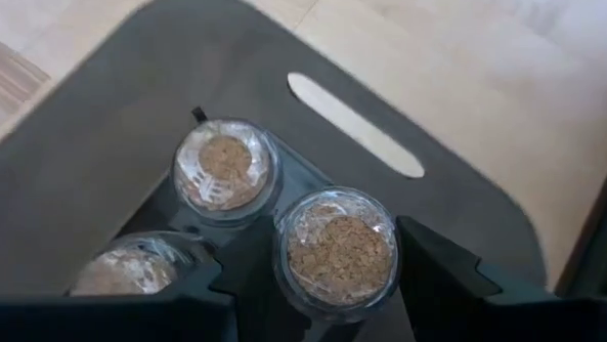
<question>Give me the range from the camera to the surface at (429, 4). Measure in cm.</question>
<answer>That's 20 centimetres.</answer>
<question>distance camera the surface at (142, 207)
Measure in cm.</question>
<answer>Somewhere near 17 centimetres.</answer>
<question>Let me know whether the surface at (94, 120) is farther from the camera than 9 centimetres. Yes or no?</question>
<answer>Yes.</answer>
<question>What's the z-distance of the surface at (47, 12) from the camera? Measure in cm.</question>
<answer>Depth: 19 centimetres.</answer>
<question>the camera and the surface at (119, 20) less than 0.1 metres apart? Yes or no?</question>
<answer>No.</answer>
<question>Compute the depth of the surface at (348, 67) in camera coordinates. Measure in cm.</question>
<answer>19 centimetres.</answer>
